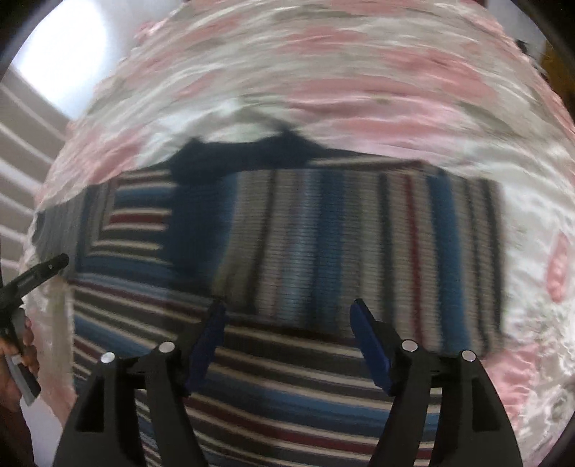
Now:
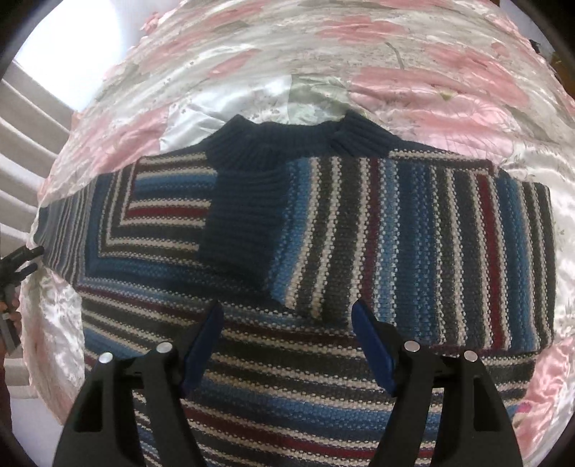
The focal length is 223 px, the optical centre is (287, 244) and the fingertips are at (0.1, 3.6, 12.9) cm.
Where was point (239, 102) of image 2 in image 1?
[197, 123]
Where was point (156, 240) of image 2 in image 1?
[131, 242]
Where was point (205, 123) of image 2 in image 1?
[171, 142]
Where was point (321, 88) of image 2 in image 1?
[263, 107]
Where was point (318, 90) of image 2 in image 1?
[261, 109]
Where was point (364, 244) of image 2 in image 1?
[289, 247]
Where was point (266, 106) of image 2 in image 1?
[218, 126]
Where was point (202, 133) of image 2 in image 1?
[168, 152]
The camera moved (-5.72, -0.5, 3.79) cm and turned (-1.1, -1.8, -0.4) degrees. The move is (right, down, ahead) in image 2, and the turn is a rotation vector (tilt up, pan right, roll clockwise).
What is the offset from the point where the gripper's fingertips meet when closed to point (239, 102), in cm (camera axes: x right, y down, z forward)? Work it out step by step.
In image 1: (197, 123)
Lens distortion: too large to triangulate
Estimated depth: about 21.1 cm
Right of the camera: about -5.5 cm
Down from the camera: about -16.2 cm
Offset = (right, down, depth) - fingertips = (-5.5, -16.2, 21.1) - (0.1, 3.6, 12.9) = (-5.6, -19.8, 8.2) cm
Between the fingers? no
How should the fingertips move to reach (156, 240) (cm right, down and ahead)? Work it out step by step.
In image 1: (131, 242)
Lens distortion: too large to triangulate
Estimated depth: about 20.3 cm
Right of the camera: about -13.7 cm
Down from the camera: about -0.5 cm
Offset = (right, down, depth) - fingertips = (-13.7, -0.5, 20.3) - (0.1, 3.6, 12.9) = (-13.8, -4.1, 7.4) cm
Between the fingers? no
